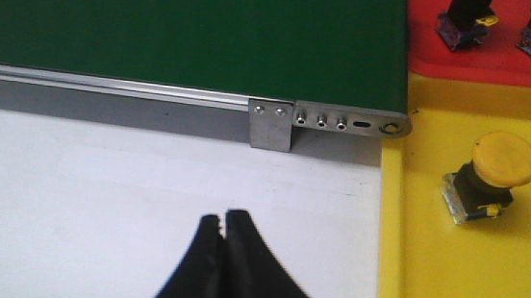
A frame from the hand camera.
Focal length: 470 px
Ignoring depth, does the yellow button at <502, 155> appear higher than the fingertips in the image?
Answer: Yes.
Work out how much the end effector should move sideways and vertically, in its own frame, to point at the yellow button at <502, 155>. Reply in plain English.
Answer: It's 170 millimetres to the right and 52 millimetres down in the gripper's frame.
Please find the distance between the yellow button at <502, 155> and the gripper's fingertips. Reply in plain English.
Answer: Distance is 247 millimetres.
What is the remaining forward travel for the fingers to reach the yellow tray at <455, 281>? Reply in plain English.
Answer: Close to 172 millimetres.
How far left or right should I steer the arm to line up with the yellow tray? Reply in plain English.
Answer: It's 157 millimetres to the right.
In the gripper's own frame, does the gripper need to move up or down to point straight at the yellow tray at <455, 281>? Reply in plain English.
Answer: To aim directly at the yellow tray at <455, 281>, the end effector must shift, in its own frame, down.
